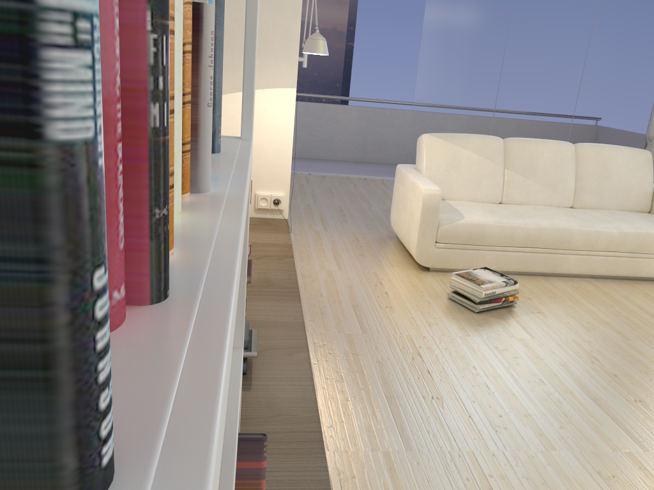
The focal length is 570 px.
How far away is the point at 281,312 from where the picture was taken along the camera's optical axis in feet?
8.48

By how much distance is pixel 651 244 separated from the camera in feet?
12.7

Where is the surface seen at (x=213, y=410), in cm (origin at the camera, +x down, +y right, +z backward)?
(8, -5, -26)

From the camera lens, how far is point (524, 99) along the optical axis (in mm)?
6696

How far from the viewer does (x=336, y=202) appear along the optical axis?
18.0 ft

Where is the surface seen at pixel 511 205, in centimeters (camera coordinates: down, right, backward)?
(-29, 138, -423)

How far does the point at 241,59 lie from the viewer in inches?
148

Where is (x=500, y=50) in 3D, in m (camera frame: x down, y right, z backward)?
(-2.23, 1.99, -6.49)

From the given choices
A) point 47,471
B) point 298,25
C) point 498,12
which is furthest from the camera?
point 498,12

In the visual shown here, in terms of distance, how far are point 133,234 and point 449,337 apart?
2.67 m

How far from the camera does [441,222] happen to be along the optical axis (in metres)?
3.69

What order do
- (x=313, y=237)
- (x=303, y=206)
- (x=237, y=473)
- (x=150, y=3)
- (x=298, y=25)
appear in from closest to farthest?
(x=150, y=3) → (x=237, y=473) → (x=298, y=25) → (x=313, y=237) → (x=303, y=206)

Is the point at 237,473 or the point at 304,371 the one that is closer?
the point at 237,473

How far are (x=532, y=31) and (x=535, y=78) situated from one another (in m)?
0.53

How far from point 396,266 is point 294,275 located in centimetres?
101

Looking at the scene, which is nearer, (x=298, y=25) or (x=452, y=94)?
(x=298, y=25)

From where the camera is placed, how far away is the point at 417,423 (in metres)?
2.13

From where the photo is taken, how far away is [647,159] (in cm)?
440

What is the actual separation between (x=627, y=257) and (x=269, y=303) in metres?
2.66

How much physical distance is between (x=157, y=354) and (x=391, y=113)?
7660 millimetres

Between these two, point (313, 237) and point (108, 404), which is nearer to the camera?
point (108, 404)

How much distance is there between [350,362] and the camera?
8.31 feet

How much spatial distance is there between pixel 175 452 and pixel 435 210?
3.51m
